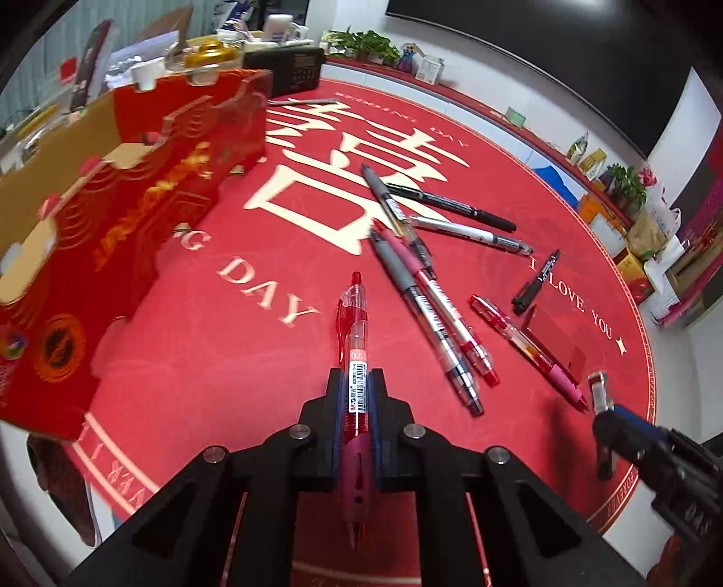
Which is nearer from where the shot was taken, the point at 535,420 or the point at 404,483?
the point at 404,483

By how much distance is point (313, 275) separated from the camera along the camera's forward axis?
172 millimetres

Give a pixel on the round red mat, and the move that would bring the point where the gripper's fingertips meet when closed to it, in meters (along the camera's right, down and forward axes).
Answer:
(217, 361), offset (-0.072, -0.007, 0.001)

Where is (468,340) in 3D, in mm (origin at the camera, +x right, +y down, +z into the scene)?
(70, 20, 159)

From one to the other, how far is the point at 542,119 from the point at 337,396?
2.02 meters

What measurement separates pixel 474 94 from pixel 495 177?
1677mm

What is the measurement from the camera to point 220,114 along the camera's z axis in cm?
13.7

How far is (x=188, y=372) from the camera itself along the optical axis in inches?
4.91

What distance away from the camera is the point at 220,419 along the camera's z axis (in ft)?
0.38

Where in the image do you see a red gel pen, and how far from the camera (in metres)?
[355,361], 0.125 metres

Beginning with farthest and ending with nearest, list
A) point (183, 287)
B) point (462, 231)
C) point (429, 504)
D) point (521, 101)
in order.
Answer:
point (521, 101) > point (462, 231) > point (183, 287) > point (429, 504)

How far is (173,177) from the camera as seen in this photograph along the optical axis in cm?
12.6

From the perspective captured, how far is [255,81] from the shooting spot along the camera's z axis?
150 millimetres

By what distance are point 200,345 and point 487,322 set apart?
183mm

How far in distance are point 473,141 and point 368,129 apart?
8.34 inches

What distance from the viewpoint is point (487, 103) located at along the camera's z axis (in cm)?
129.1

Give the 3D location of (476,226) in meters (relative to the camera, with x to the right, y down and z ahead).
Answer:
(0.116, -0.078, 0.239)

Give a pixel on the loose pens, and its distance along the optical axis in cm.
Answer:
(434,312), 16.3 cm

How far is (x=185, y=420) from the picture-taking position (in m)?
0.11

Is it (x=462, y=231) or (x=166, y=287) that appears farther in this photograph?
(x=462, y=231)
